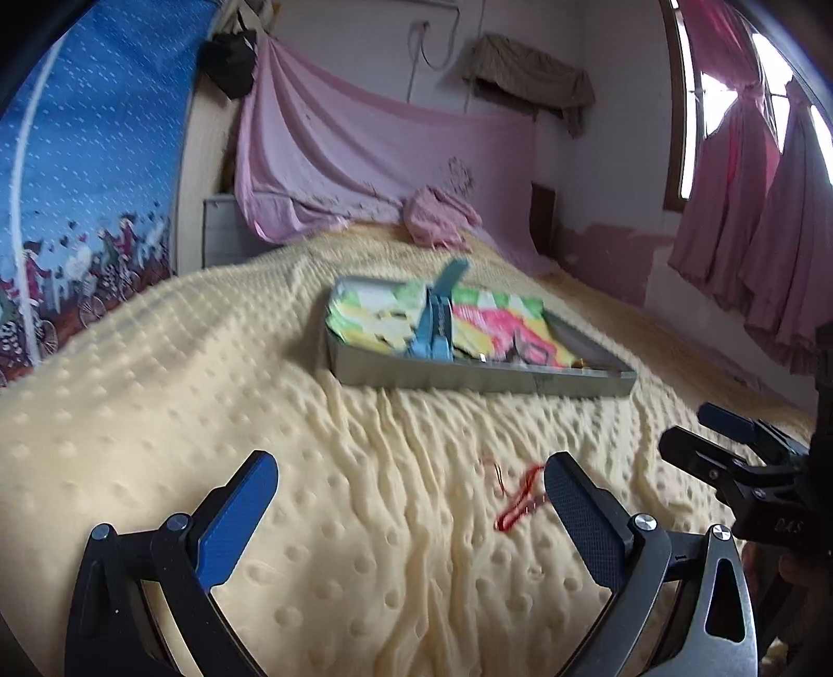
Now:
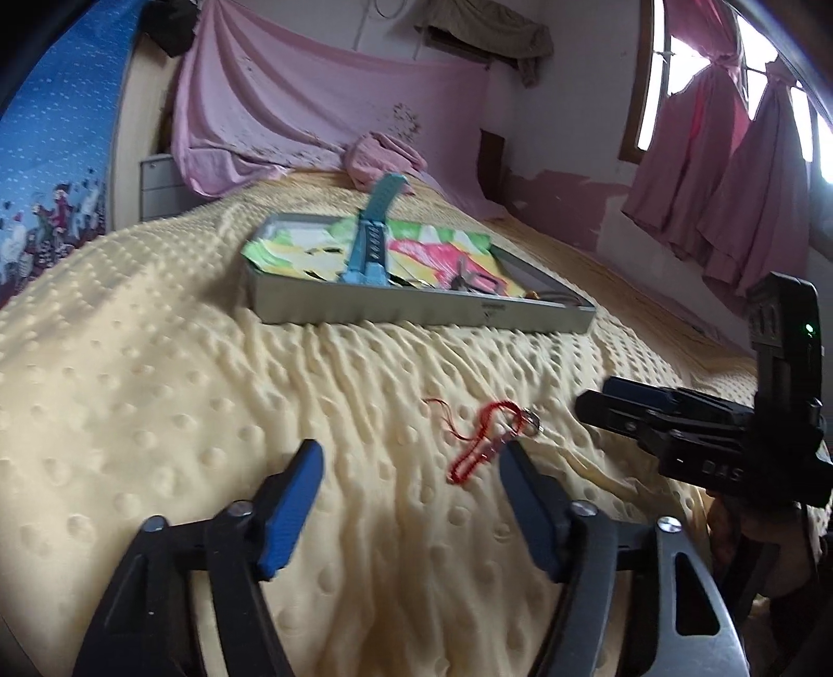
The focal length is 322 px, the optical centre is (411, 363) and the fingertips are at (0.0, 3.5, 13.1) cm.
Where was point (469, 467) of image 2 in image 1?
[514, 518]
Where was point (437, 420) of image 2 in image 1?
[489, 478]
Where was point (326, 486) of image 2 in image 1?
[397, 526]
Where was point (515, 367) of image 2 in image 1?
[559, 434]
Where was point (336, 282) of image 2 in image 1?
[406, 353]
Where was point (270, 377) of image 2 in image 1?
[351, 435]
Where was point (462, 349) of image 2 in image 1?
[513, 417]
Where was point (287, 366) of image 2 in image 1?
[366, 427]
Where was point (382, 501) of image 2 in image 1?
[441, 541]
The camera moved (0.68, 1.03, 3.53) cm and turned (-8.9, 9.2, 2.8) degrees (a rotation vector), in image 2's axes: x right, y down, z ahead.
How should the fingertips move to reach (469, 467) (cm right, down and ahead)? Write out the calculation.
Match in image 1: (514, 518)
Lens distortion: too large to triangulate
Estimated depth ≈ 15.1 cm
Right of the camera ≈ 2.9 cm
Down from the camera ≈ 5.1 cm
From the fingertips = (right, down, depth) − fingertips = (2.9, 5.1, 15.1) − (0.0, 3.5, 13.1) = (2.9, 1.6, 2.0) cm
Between the fingers? no
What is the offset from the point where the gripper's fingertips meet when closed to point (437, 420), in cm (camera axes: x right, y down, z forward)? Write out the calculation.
Match in image 1: (489, 478)
Lens distortion: small
With the camera's turn undone = (489, 478) rotated by (8.9, -9.2, -2.8) degrees = (438, 420)
Disparity in x = 438 − 437 = 1 px, too small to triangulate
Estimated depth ≈ 16.9 cm
Right of the camera = (x − centre x) × depth / focal length = (437 − 411) × 16.9 / 322 = 1.4 cm
Down from the camera = (y − centre y) × depth / focal length = (420 − 363) × 16.9 / 322 = 3.0 cm
From the fingertips = (right, down, depth) − fingertips = (1.4, 3.0, 16.9) − (0.0, 3.5, 13.1) = (1.4, -0.5, 3.8) cm
Between the fingers? no
